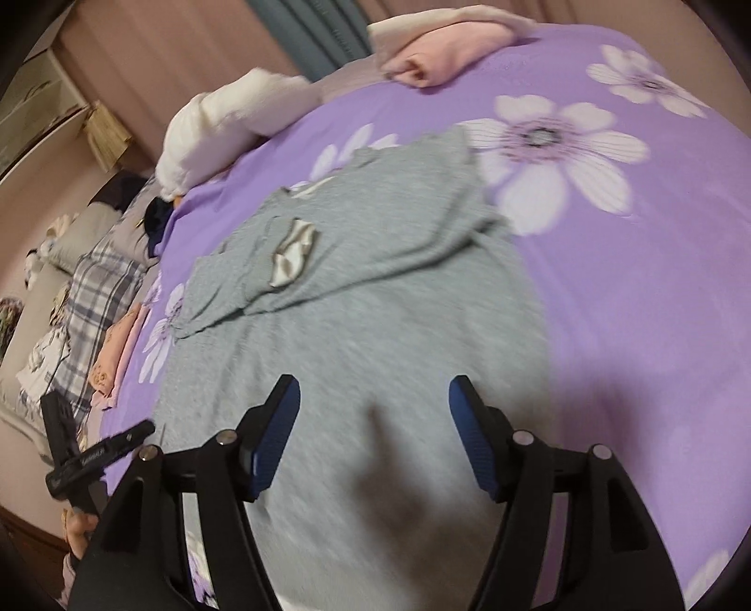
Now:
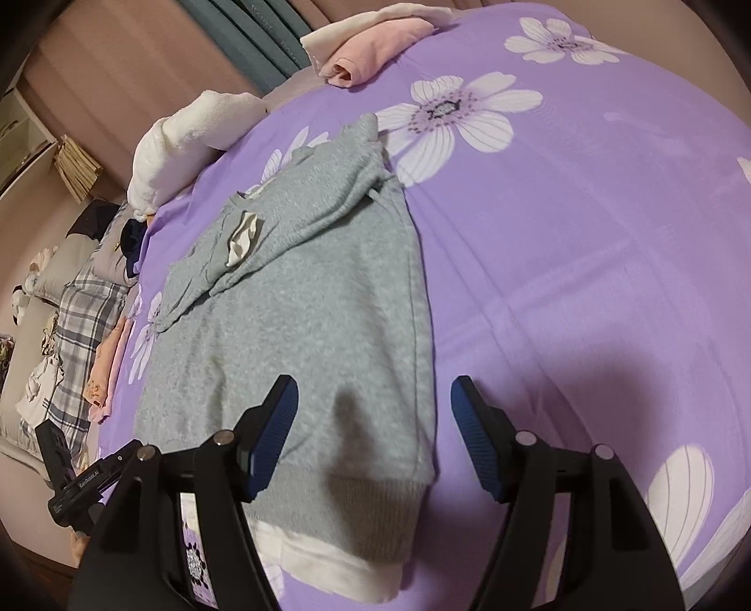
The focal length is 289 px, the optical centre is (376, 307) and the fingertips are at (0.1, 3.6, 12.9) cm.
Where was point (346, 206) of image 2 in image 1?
[444, 246]
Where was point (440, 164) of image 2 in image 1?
[554, 214]
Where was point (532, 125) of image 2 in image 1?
[647, 185]
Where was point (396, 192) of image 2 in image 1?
[508, 242]
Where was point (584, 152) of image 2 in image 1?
[700, 234]
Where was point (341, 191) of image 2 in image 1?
[436, 224]
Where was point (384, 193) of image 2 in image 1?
[493, 240]
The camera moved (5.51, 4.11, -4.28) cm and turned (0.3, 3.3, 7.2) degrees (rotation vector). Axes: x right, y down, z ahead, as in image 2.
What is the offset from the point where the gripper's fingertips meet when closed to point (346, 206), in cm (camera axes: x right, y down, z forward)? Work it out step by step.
Same point in image 1: (444, 246)
Lens distortion: small
Without the rotation = (444, 246) rotated by (-0.3, -3.3, -7.2) degrees = (419, 241)
Parallax in x = 419 - 346 = 73 px
Pixels from centre = 419 - 376 = 43 px
Depth = (focal length × move right - pixels from centre × move ahead) / parallax = (289 × 5.51 - 43 × (-4.28)) / 73 = (1592.39 - (-184.04)) / 73 = 1776.43 / 73 = 24.3 cm
Right of the camera ≈ -2.7 cm
Down from the camera ≈ -8.9 cm
From the fingertips = (right, down, depth) - fingertips = (-2.7, -8.9, 24.3) - (0.1, 3.6, 12.9) = (-2.8, -12.5, 11.4) cm
Between the fingers? no
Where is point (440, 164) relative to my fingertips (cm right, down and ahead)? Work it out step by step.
Same point in image 1: (554, 214)
Lens distortion: too large to triangulate
Estimated depth ≈ 22.4 cm
Right of the camera ≈ 5.5 cm
Down from the camera ≈ -12.3 cm
From the fingertips = (right, down, depth) - fingertips = (5.5, -12.3, 22.4) - (0.1, 3.6, 12.9) = (5.4, -15.9, 9.5) cm
Between the fingers? no
